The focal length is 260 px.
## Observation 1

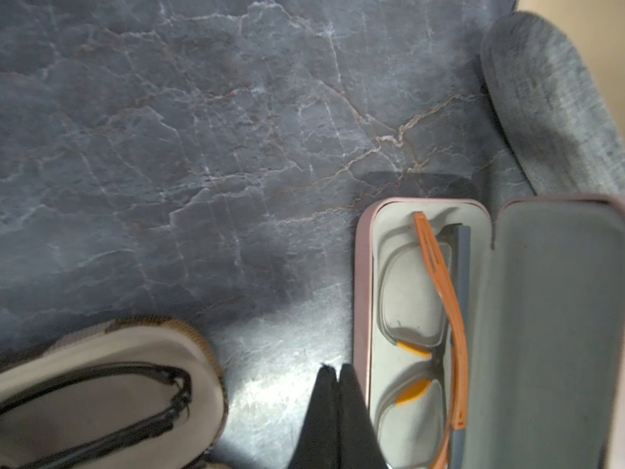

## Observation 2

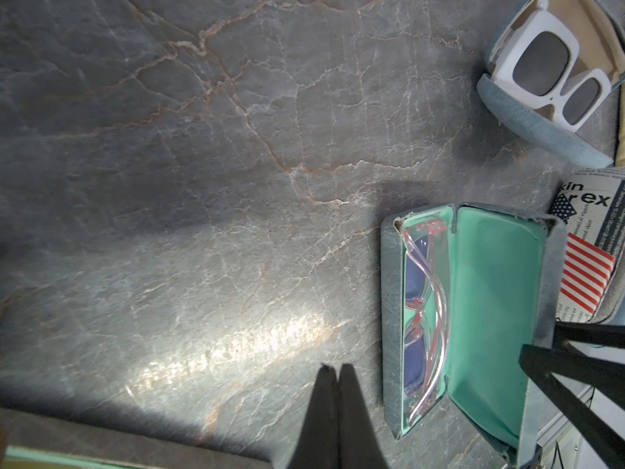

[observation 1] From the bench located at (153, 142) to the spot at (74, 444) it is 107 millimeters.
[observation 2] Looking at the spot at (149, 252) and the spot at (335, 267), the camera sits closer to the spot at (149, 252).
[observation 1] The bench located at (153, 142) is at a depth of 103 millimeters.
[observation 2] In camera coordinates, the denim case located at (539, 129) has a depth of 159 millimeters.
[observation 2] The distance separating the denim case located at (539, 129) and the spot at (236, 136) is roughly 186 millimeters.
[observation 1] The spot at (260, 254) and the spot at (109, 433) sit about 80 millimeters from each other.
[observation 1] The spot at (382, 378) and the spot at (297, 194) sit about 96 millimeters from each other.
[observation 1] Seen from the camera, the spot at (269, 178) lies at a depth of 113 millimeters.
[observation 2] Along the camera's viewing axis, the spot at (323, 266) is 167 millimeters out.
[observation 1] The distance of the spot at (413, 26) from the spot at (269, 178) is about 96 millimeters.
